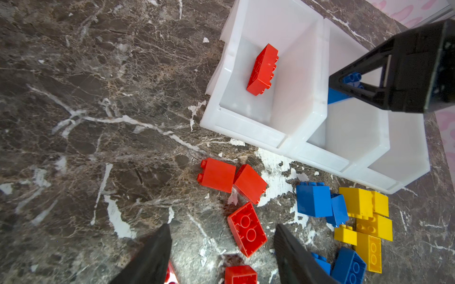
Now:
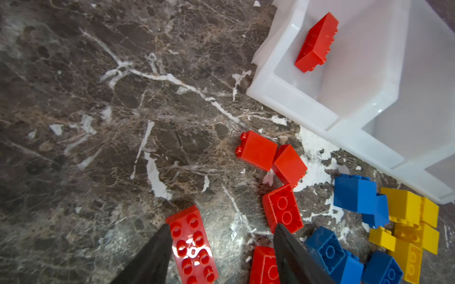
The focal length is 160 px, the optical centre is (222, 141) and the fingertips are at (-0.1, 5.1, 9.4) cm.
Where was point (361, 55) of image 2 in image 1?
[297, 79]
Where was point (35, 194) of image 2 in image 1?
out of view
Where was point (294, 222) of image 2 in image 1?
[258, 237]
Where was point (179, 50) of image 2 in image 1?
[133, 91]
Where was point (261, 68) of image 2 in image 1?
[207, 103]
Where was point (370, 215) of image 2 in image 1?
[329, 217]
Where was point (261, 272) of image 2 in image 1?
out of view
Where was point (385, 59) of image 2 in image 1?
[312, 84]
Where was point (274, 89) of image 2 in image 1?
[223, 119]
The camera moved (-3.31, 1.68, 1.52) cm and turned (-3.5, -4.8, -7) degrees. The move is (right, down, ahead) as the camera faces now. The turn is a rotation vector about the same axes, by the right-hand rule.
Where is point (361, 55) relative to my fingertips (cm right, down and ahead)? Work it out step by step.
Match in image 1: (297, 79)
Lens distortion: small
Corrected for the turn = (297, 79) rotated by (3.5, 4.8, 7) degrees = (325, 76)
Parallax in x = 325 - 361 = -36 px
Pixels from centre = 325 - 222 = 103 px
Depth = (focal length * move right - pixels from centre * move ahead) / parallax = (160 * (-3.31) - 103 * 1.52) / (-36) = (-529.6 - 156.56) / (-36) = -686.16 / (-36) = 19.1 cm
Right of the camera ~ 16.7 cm
Down from the camera ~ -9.6 cm
Offset = (right, down, depth) - fingertips = (16.7, -9.6, 19.1) - (-0.1, 5.1, 9.4) = (16.8, -14.7, 9.7) cm
Between the fingers? no
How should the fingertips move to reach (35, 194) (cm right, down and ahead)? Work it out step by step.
Match in image 1: out of view, so can't triangulate
Depth by eye ~ 13.1 cm
Right of the camera ~ -15.3 cm
Down from the camera ~ 4.1 cm
Offset = (right, down, depth) - fingertips = (-15.3, 4.1, 13.1) - (-0.1, 5.1, 9.4) = (-15.2, -1.0, 3.7) cm
Between the fingers? no
